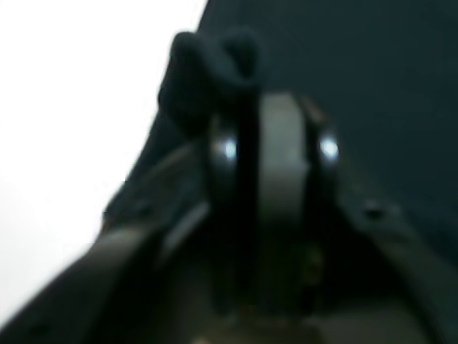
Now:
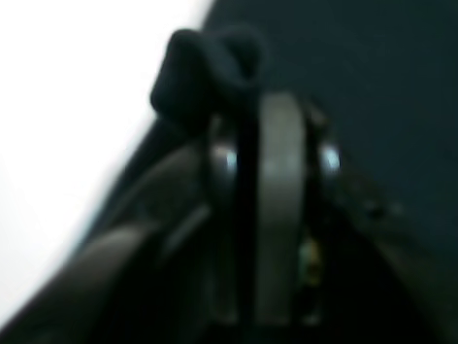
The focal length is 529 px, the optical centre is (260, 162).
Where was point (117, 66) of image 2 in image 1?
[174, 4]
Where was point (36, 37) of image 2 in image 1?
out of view
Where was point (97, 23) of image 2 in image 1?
out of view
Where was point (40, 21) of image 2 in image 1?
out of view
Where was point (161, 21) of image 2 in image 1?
out of view
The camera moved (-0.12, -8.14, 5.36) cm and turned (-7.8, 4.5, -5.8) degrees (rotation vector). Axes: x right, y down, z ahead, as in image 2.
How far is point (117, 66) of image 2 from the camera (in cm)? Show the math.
In image 1: (174, 4)
Lens distortion: small
Without the rotation = (174, 4) rotated by (7.8, -4.5, 5.8) degrees = (146, -92)
Parallax in y = -92 − 66 = -158 px
Pixels from centre = -92 − 162 = -254 px
Depth = (focal length × move down − pixels from centre × move ahead) / parallax = (529 × (-8.14) − (-254) × 5.36) / (-158) = (-4306.06 − (-1361.44)) / (-158) = -2944.62 / (-158) = 18.6 cm
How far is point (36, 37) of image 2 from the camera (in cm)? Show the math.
In image 1: out of view, so can't triangulate
Depth by eye ≈ 18.1 cm
